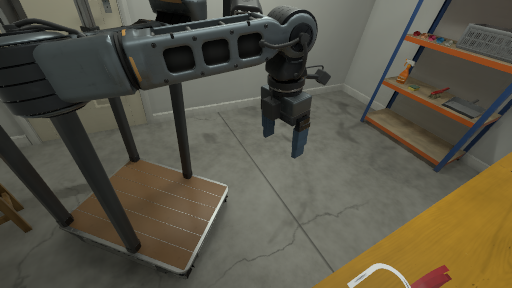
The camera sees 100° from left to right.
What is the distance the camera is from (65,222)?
1101mm

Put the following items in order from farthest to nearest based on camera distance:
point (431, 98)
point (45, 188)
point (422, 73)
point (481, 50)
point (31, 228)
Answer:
point (422, 73) > point (431, 98) > point (481, 50) > point (31, 228) > point (45, 188)

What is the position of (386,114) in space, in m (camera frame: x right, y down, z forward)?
(1.537, -0.347, 2.548)

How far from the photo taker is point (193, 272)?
1148 mm

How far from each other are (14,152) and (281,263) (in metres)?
1.309

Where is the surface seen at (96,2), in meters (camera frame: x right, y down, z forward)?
(-1.043, -0.926, 1.415)

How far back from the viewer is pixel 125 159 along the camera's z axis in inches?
67.26

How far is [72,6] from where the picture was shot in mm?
1374

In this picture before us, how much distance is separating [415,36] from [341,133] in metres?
1.060

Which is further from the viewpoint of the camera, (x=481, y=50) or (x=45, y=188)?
(x=481, y=50)

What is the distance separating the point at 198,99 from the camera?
2192 millimetres

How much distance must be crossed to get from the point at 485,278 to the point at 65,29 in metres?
0.972

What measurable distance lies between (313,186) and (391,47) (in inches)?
78.13

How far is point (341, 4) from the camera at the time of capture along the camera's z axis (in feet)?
7.640

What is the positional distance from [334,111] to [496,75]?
136.9 centimetres

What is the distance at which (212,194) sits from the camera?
137.3 centimetres

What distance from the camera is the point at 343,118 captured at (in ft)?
8.427

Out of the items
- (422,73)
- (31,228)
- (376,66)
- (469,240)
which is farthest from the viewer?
(376,66)

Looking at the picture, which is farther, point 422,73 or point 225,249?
point 422,73

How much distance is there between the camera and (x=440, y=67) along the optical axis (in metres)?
2.141

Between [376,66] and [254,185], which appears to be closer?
[254,185]

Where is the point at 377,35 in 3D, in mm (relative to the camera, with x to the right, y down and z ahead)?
(1457, -1301, 2595)

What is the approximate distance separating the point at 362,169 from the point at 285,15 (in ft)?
6.175
